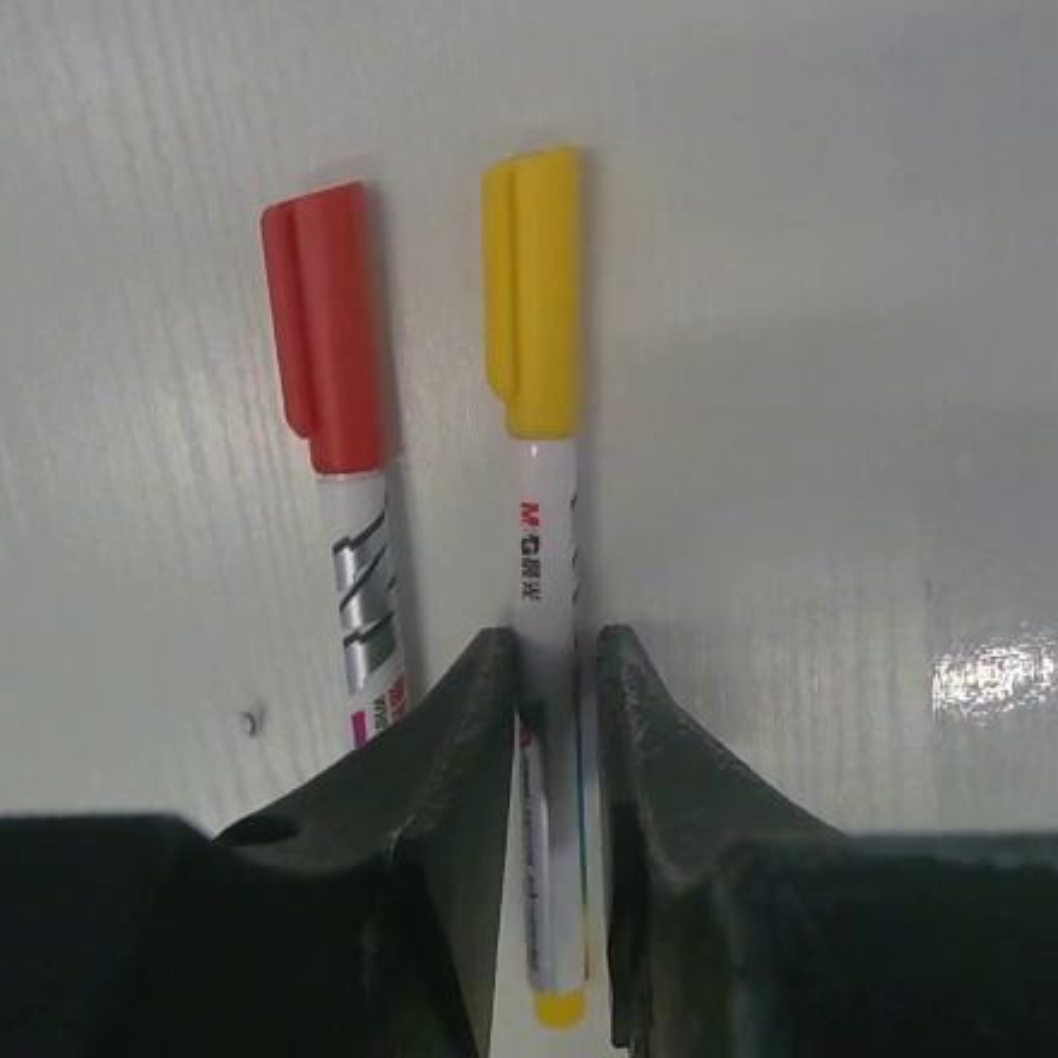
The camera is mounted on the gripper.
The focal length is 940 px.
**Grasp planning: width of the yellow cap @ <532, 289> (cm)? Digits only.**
1.4

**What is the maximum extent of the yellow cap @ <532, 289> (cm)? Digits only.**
4.0

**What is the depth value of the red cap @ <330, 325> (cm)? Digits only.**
13.2

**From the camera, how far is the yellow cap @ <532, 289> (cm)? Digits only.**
13.2

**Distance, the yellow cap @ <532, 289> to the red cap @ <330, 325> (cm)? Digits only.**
2.9

